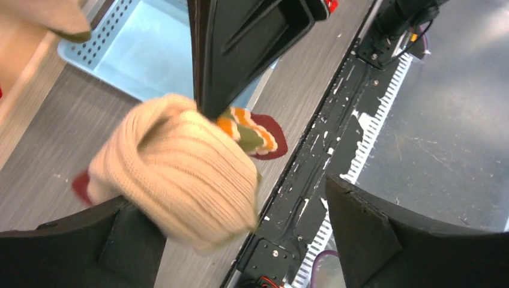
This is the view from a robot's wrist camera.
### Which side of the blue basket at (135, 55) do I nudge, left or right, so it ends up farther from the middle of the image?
right

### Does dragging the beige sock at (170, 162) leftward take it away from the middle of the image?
yes

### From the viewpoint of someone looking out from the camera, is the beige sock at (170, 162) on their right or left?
left

